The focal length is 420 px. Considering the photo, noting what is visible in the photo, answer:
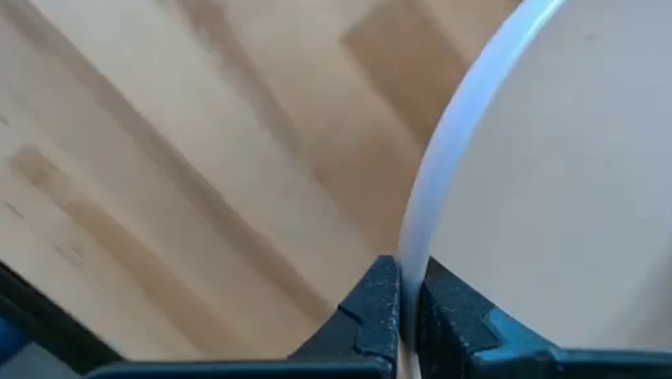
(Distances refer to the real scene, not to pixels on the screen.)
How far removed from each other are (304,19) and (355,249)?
11.1 cm

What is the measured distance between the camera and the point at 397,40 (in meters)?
0.19

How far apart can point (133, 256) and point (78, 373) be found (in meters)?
0.07

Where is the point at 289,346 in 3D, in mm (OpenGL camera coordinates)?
(-24, -84, -222)

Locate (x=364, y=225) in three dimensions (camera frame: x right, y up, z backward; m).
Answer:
(0.015, -0.019, -0.210)

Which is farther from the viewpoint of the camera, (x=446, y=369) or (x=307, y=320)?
(x=307, y=320)

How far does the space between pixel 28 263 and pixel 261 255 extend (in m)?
0.10

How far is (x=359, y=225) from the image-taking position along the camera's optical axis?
0.690 feet

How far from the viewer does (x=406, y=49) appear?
0.19m

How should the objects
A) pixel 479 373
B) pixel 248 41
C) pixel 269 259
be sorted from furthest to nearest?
pixel 269 259 → pixel 248 41 → pixel 479 373

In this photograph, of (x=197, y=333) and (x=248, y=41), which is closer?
(x=248, y=41)

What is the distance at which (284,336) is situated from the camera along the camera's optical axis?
8.67 inches

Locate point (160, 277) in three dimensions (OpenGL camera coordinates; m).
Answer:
(-0.085, -0.043, -0.207)

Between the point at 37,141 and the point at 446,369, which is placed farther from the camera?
the point at 37,141

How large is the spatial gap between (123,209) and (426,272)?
0.523 ft

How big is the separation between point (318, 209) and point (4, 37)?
0.15 metres

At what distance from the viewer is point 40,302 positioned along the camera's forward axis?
20.5 centimetres

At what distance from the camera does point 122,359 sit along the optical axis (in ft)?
0.71

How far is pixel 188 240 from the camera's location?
20.4 cm

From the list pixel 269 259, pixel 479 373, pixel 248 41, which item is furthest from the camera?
pixel 269 259

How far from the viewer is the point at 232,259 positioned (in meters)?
0.21

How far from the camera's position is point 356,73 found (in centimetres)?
19.3

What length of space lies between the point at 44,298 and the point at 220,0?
0.528 feet
